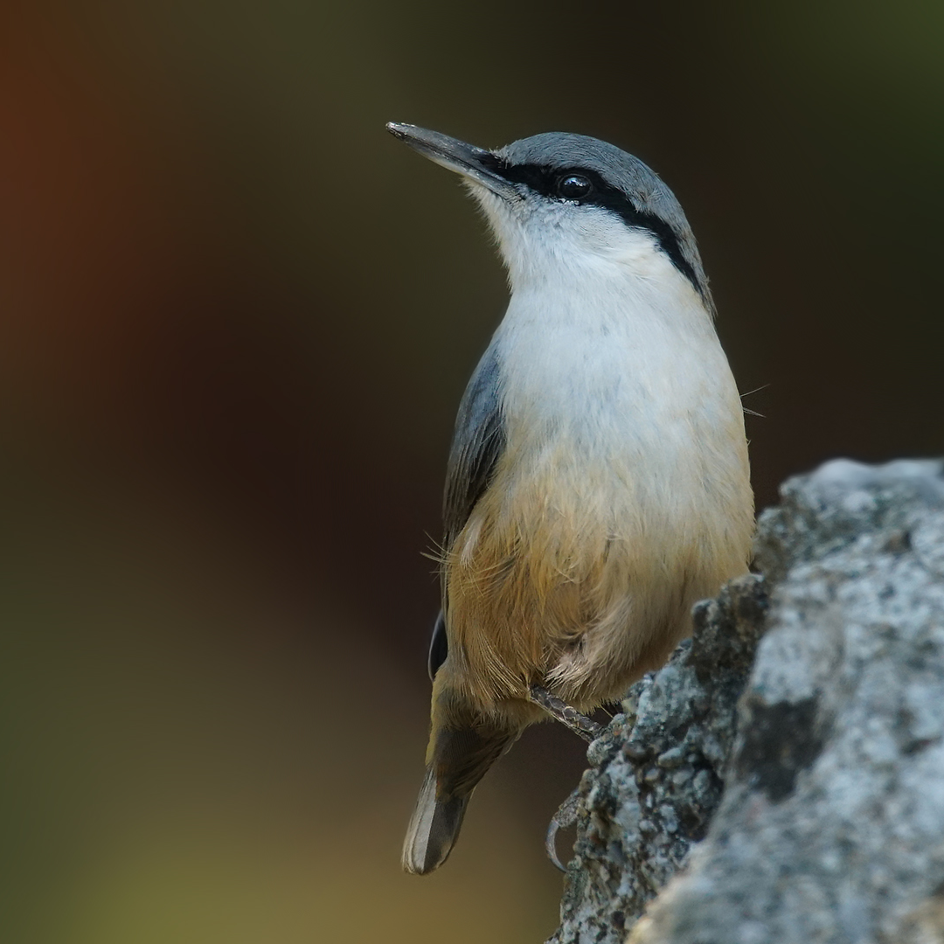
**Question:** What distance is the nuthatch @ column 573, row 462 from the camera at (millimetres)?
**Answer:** Roughly 312 mm.

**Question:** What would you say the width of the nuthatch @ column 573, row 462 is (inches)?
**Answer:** Roughly 1.9 in.

